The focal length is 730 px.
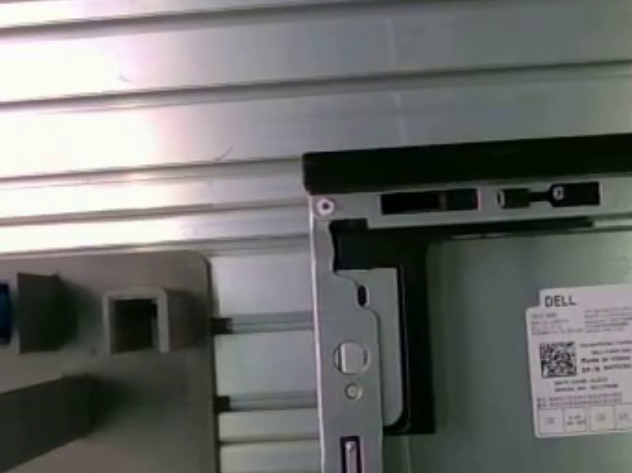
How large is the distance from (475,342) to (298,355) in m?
0.171

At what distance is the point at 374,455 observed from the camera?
193 millimetres

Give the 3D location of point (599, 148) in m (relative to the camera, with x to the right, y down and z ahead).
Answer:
(0.078, -0.024, 0.199)

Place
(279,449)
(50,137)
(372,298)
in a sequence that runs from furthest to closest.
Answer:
1. (50,137)
2. (279,449)
3. (372,298)

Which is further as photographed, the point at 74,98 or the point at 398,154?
the point at 74,98

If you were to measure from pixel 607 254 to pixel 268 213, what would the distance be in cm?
20.1

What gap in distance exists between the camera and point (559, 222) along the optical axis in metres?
0.203

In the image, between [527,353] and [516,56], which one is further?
[516,56]

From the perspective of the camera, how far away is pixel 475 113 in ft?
1.218

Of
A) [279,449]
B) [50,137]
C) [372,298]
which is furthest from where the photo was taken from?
[50,137]

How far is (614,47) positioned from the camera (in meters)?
0.369

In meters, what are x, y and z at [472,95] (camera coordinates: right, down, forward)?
(0.079, -0.071, 0.372)

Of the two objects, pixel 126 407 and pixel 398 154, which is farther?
pixel 126 407

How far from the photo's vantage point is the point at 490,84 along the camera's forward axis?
0.372 metres

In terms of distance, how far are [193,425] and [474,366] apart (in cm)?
19.9

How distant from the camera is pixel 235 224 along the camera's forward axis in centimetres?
37.6

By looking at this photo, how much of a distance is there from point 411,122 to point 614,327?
0.192 m

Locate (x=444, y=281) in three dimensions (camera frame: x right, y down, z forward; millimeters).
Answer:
(37, 13, 209)

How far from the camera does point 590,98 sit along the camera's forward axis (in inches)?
14.47

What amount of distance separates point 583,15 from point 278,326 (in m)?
0.221

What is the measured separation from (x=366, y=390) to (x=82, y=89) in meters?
0.264

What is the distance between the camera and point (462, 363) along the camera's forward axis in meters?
0.207

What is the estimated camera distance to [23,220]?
1.263 ft
